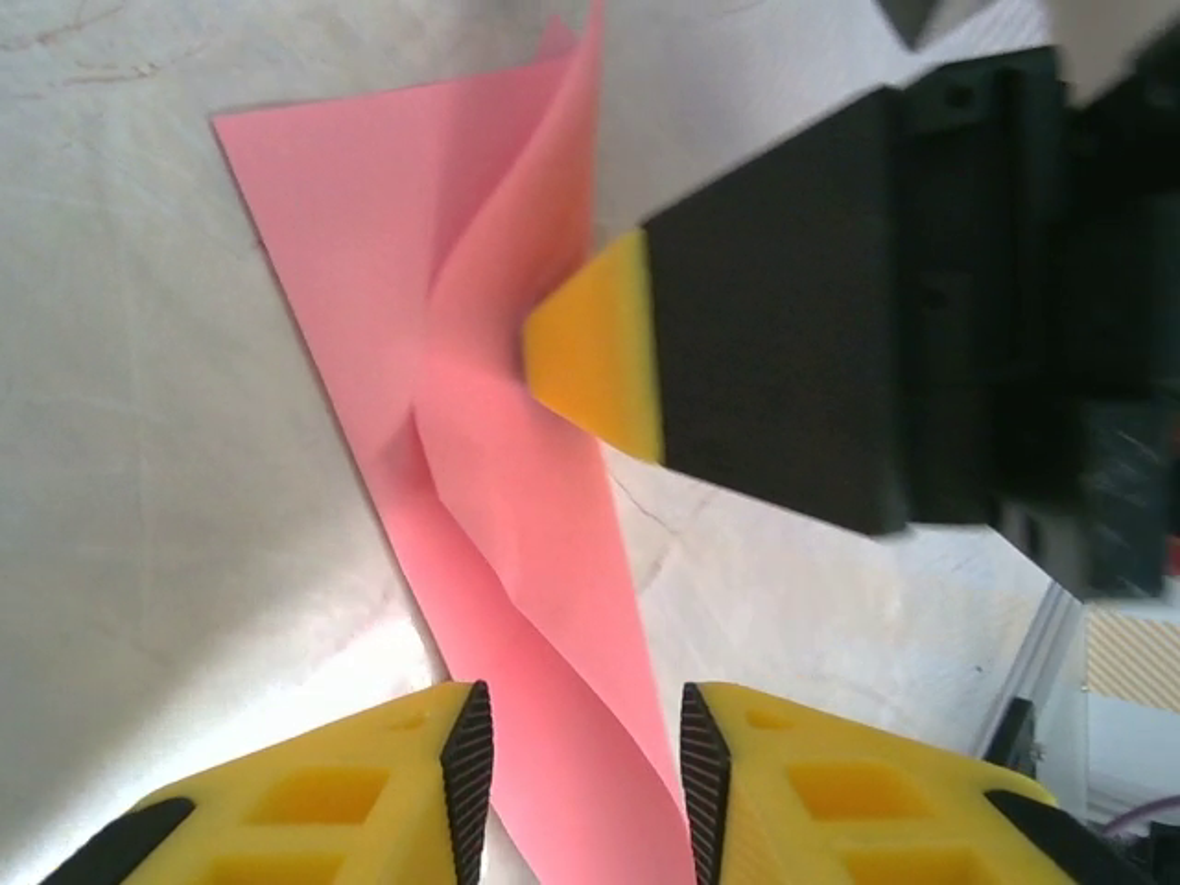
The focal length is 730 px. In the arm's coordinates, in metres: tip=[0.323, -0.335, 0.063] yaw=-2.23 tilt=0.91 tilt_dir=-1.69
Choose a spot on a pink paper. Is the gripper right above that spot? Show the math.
Pink paper: pixel (419, 212)
Where the gripper would land: (393, 647)
Error right in the image ≈ 0.004 m
Error up in the image ≈ 0.074 m
Image right, in the arm's axes = (cos(yaw), sin(yaw)) = (cos(-2.23), sin(-2.23)) = (-0.612, -0.790)
Image up, in the arm's axes = (-sin(yaw), cos(yaw)) = (0.790, -0.612)
Move = error right * image right + error up * image up = 0.004 * (-0.612, -0.790) + 0.074 * (0.790, -0.612) = (0.056, -0.048) m
New position = tip + move = (0.323, -0.335) + (0.056, -0.048) = (0.379, -0.383) m
Length of the move = sqrt(0.056^2 + (-0.048)^2) = 0.074 m
Lined up (within 0.02 m)? 0.074 >= 0.02, so no
